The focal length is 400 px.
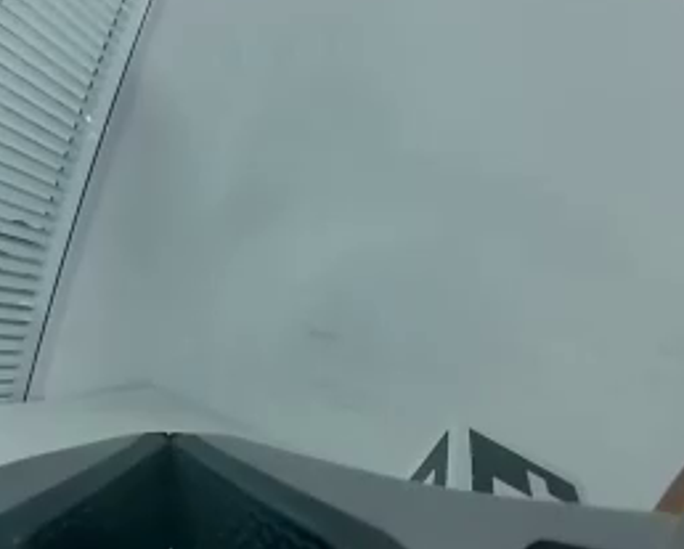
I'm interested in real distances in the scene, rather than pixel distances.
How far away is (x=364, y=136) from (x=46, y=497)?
0.694m

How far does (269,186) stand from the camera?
2.256 feet

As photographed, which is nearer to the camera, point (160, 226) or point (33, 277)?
point (33, 277)

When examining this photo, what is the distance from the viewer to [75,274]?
1.702ft

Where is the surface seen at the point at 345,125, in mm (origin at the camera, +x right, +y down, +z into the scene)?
(16, -256, 690)

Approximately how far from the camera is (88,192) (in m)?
0.513

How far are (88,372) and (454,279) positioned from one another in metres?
0.623

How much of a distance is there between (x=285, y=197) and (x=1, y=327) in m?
0.498

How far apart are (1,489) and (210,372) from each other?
26.08 inches

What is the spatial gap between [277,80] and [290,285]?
378 mm

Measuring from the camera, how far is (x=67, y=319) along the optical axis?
0.517 metres

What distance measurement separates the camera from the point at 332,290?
0.676 meters

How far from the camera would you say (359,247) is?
67.8 cm

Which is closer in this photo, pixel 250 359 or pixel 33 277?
pixel 33 277

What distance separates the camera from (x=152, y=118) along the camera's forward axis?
2.024ft

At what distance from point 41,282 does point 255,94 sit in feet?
1.672

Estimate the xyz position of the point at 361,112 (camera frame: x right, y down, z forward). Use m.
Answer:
(0.045, -0.278, 0.690)

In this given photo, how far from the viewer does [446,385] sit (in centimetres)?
66.4

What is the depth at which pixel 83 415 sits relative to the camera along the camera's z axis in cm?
47.5

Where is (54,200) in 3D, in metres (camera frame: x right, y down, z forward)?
(-0.394, -0.103, 0.451)

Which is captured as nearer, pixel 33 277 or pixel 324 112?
pixel 33 277
